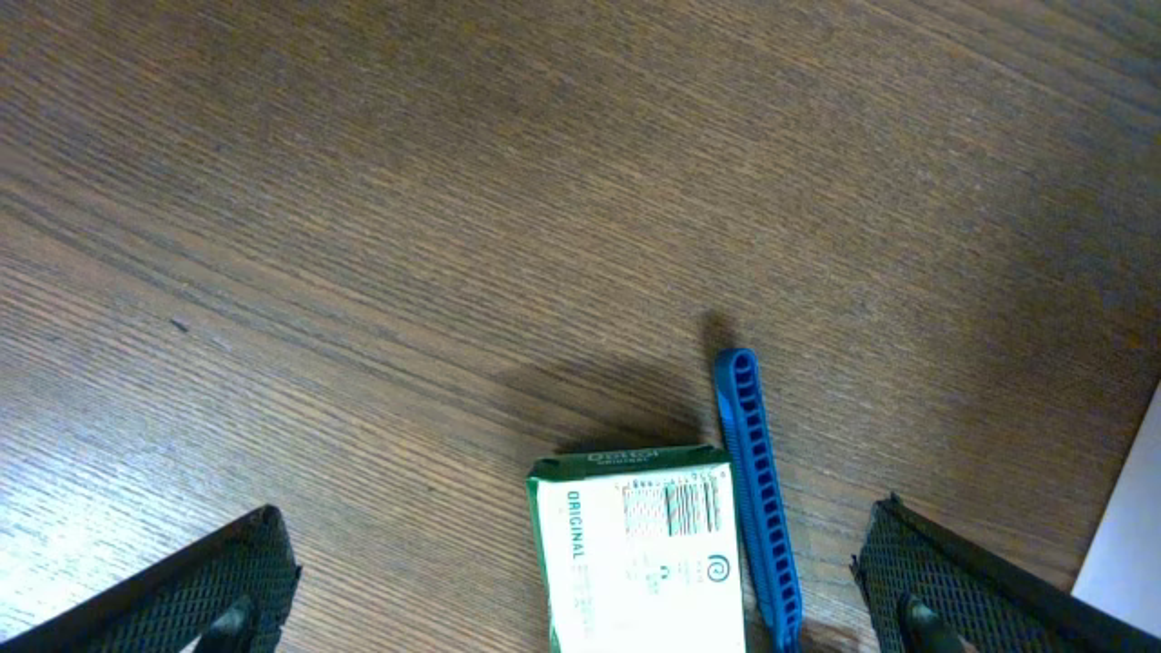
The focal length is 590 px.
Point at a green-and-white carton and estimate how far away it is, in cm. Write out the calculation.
Pixel: (635, 528)
Opposite edges: (541, 561), (738, 547)
Size in the image = √((738 − 541)² + (561 − 547)²) = 197 px
Actual size ≈ 5.2 cm
Depth = focal length × actual size / size in the image = 590 × 5.2 / 197 = 15.6 cm
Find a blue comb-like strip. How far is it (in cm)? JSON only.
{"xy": [735, 363], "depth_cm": 17.4}
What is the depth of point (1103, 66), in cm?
18.1
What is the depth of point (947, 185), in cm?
18.1
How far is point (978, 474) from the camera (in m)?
0.183
